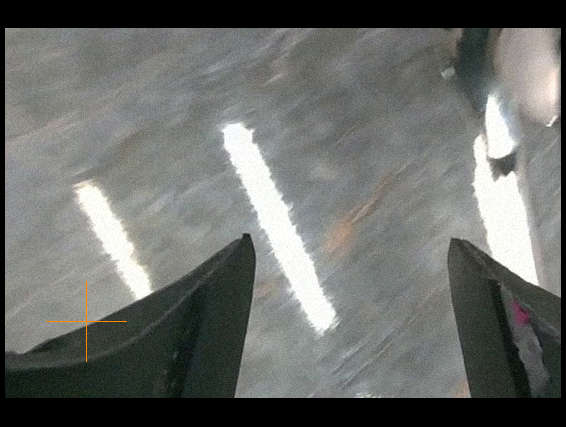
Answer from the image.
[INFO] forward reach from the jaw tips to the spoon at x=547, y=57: 6.8 centimetres
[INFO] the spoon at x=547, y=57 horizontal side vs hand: Right
